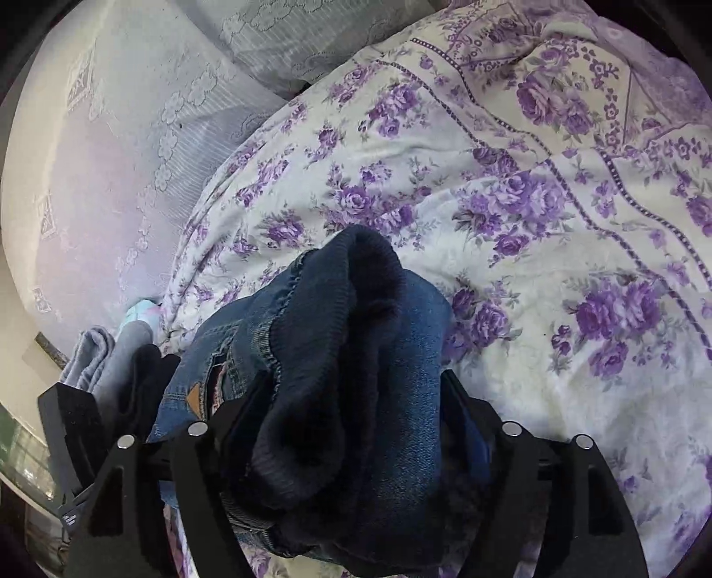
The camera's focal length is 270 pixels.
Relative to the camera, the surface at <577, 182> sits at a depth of 105 mm.
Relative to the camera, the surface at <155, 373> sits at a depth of 239 mm.
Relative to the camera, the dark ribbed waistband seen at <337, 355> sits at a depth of 74 mm.
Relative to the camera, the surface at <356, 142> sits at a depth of 187 mm.
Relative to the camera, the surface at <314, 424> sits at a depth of 66 mm.
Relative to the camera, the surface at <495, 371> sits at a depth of 99 mm.
